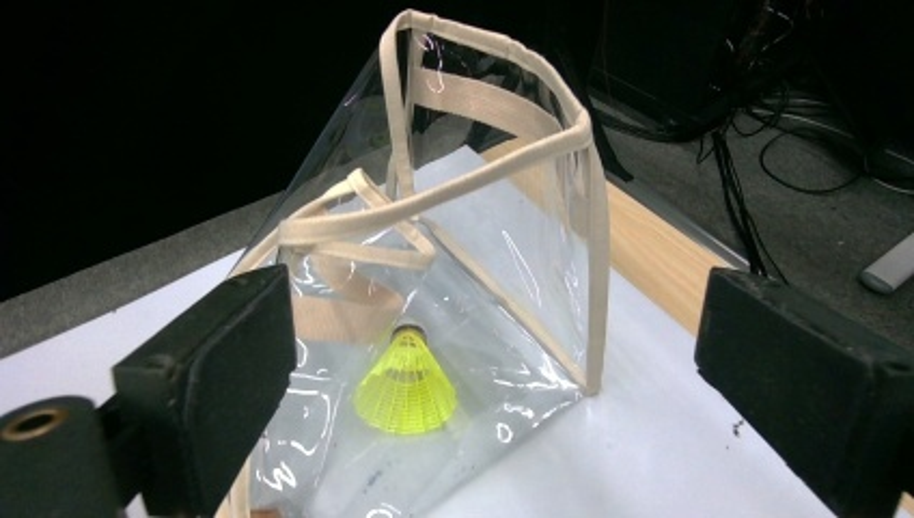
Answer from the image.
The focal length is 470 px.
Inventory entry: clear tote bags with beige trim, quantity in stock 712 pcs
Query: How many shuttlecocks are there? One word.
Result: One
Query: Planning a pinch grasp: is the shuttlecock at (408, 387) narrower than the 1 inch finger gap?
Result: No.
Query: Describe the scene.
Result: A clear plastic bag with beige trim stands open on a white surface, with a bright yellow shuttlecock visible through the plastic. Two dark gripper jaws reach in from the left and right. Behind them are a wood-toned edge, a grey floor and some black cables.
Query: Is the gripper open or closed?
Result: The gripper is open.
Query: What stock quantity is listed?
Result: 712 pcs
